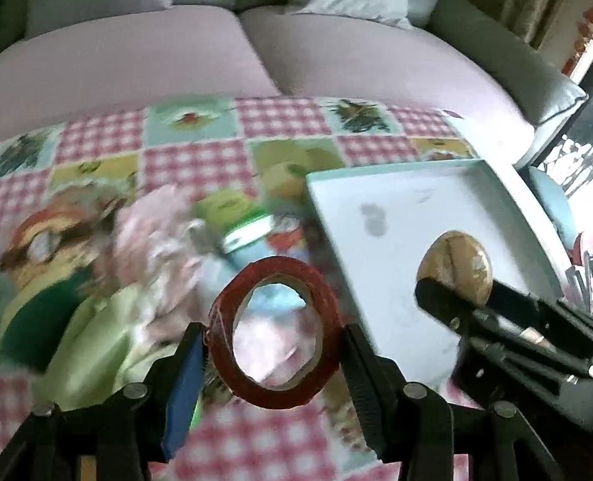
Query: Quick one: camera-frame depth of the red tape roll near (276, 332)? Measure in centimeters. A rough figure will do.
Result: 23 centimeters
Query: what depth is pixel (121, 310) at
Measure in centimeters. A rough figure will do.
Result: 16 centimeters
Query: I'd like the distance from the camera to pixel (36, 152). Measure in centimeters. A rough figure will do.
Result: 30 centimeters
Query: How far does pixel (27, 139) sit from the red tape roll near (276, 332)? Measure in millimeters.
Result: 416 millimeters
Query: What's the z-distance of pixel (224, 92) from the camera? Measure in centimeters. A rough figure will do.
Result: 43 centimeters
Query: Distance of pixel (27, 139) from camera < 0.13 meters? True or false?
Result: False
